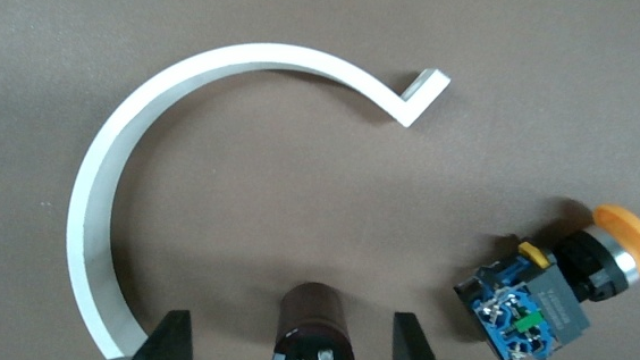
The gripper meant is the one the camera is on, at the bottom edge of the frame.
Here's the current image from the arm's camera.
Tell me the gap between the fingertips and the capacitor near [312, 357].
Approximately 16 mm
